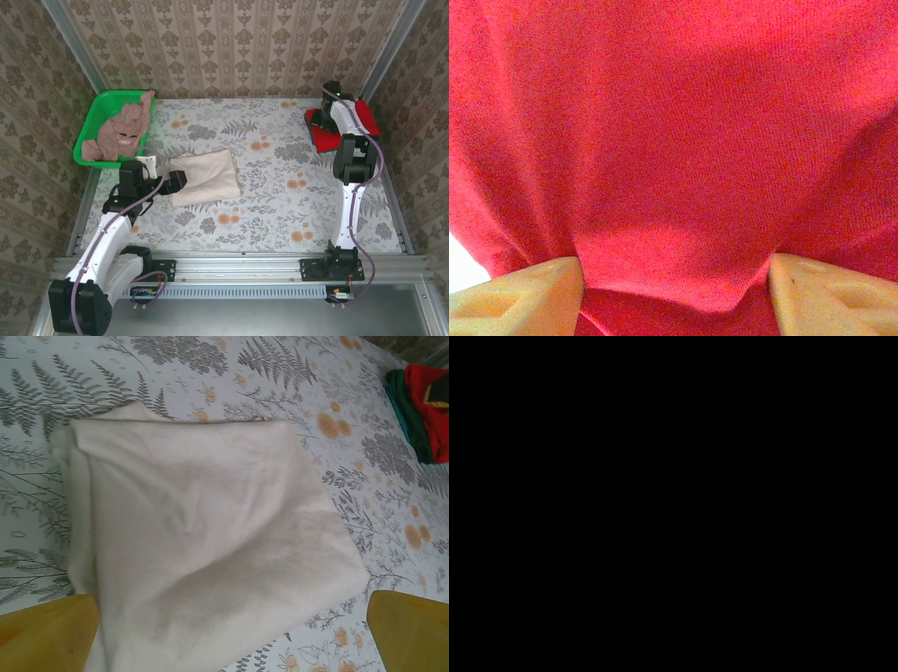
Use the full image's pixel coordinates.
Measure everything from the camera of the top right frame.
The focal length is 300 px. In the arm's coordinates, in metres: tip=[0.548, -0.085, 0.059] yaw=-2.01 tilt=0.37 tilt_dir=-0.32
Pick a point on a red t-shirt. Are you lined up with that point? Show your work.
Red t-shirt: at (677, 123)
Spot straight below the gripper: (674, 266)
Offset right in the picture ≈ 0.001 m
Offset up in the picture ≈ 0.045 m
Picture right, in the arm's axes = (cos(yaw), sin(yaw)) = (cos(-2.01), sin(-2.01)) = (-0.425, -0.905)
Picture up, in the arm's axes = (-sin(yaw), cos(yaw)) = (0.905, -0.425)
Move = offset right · picture right + offset up · picture up = 0.001 · (-0.425, -0.905) + 0.045 · (0.905, -0.425) = (0.040, -0.020) m
New position = tip + move = (0.548, -0.085) + (0.040, -0.020) = (0.588, -0.105) m
Length of the move = √(0.040² + (-0.020)²) = 0.045 m
Lined up (within 0.02 m)? 0.045 ≥ 0.02, so no
